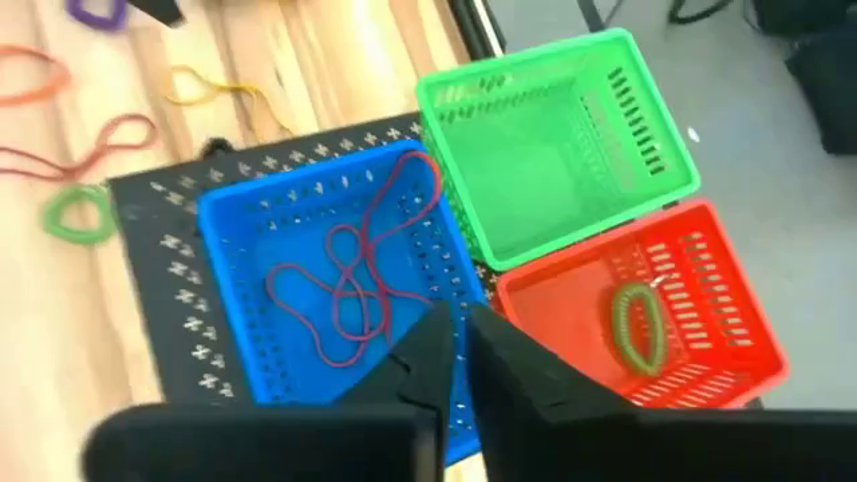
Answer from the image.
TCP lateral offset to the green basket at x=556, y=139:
8.4 cm to the right
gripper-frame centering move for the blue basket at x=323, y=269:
7.0 cm to the left / 4.7 cm down
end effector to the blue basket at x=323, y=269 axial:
13.5 cm
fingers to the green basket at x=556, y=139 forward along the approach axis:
22.3 cm
